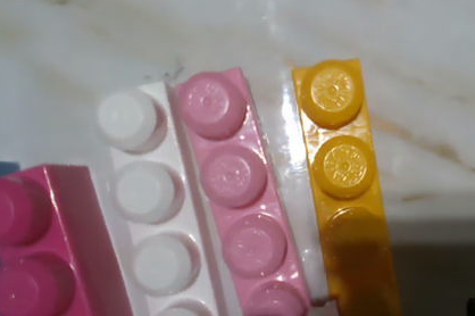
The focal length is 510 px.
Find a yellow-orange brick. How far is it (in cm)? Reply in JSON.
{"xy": [349, 193], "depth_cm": 21.8}
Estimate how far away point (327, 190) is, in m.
0.220
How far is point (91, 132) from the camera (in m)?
0.249
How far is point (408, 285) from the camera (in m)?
0.253
